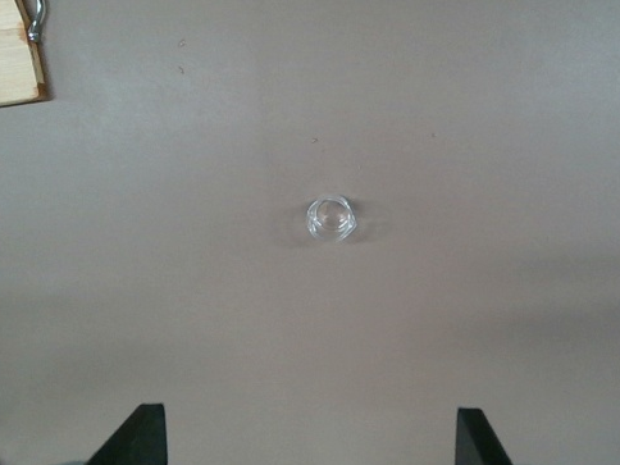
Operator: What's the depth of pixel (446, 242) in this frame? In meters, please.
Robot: ~0.563 m.
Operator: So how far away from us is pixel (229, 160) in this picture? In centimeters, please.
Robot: ~57.3 cm.
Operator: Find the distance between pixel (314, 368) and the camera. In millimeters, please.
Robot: ~605 mm.
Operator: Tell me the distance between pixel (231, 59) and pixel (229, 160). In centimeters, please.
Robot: ~11.1 cm.
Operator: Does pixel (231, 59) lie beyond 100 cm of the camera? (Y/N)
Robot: N.
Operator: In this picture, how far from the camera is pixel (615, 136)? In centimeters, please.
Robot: ~52.4 cm.
